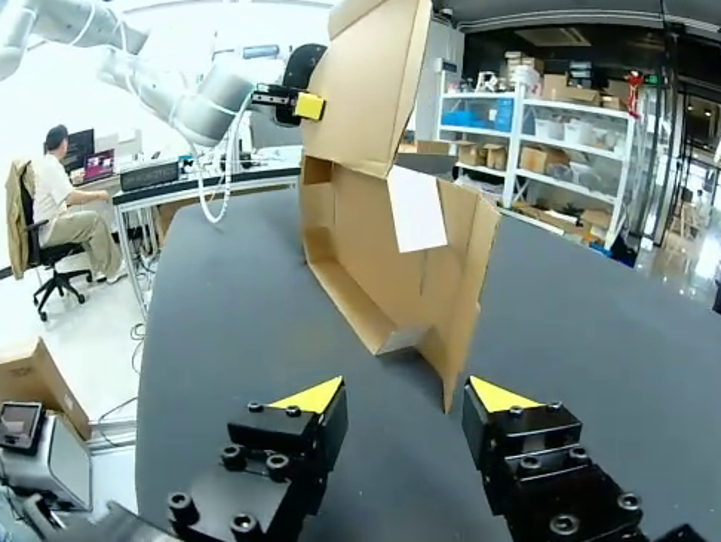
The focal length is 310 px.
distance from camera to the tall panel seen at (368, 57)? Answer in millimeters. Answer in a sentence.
It's 200 millimeters away.

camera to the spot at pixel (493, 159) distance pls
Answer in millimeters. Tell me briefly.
Looks like 2860 millimeters.

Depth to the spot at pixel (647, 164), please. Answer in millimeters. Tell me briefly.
Somewhere near 1615 millimeters.

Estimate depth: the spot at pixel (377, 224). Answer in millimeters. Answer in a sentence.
I'd say 285 millimeters.

